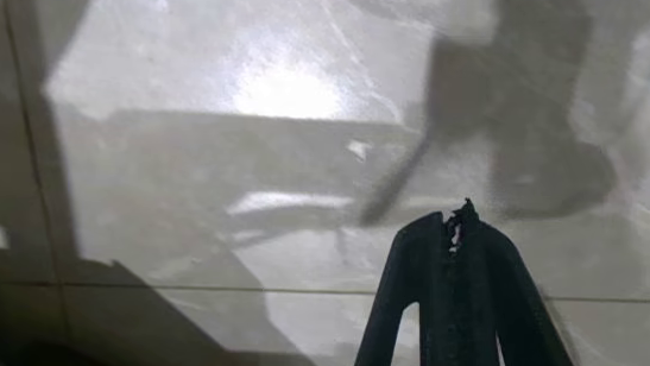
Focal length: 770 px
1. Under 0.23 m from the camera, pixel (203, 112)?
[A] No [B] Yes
[A] No
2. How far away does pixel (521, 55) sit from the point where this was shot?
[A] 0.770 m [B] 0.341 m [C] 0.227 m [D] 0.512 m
[D] 0.512 m
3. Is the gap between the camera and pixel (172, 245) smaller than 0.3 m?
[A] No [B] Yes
[A] No
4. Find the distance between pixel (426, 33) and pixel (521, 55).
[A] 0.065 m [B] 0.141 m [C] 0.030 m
[A] 0.065 m
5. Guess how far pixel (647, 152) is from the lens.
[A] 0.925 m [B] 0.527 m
[B] 0.527 m
